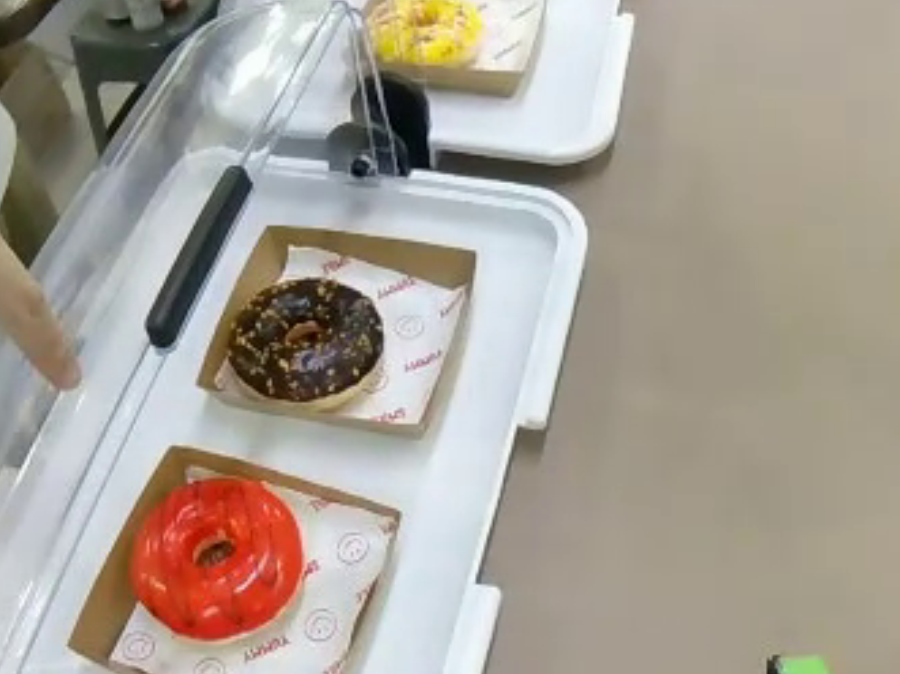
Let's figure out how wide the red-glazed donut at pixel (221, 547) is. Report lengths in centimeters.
9.1 cm.
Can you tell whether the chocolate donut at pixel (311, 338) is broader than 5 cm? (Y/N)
Y.
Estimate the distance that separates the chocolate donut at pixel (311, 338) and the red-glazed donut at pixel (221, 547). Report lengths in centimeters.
13.7 cm.
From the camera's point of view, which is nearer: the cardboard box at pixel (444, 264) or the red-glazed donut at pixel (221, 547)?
The red-glazed donut.
